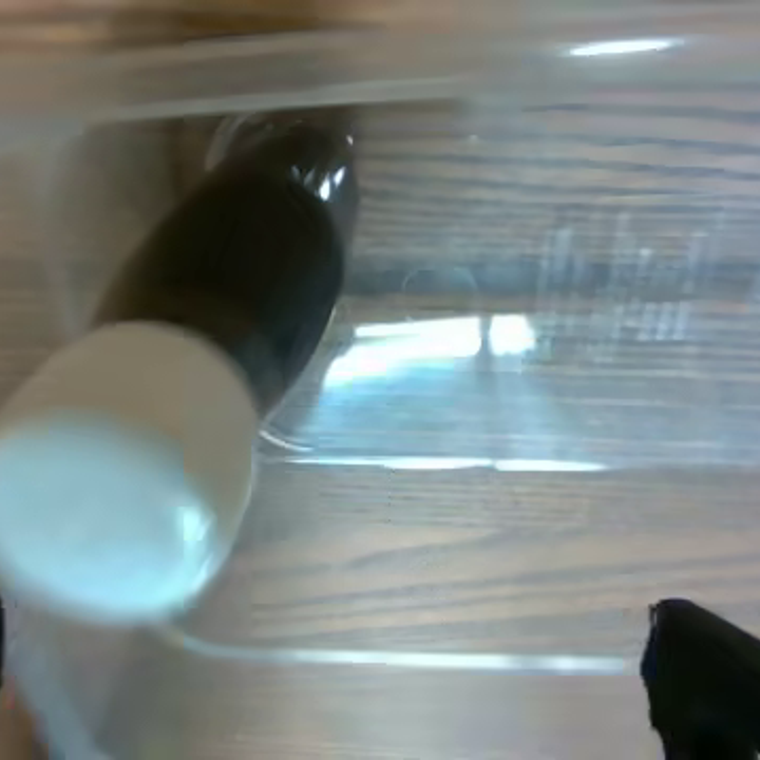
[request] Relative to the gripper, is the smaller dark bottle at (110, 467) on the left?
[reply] Yes
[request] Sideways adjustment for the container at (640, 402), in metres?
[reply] 0.090 metres to the right
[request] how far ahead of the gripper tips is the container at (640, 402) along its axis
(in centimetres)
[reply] 9.9 centimetres
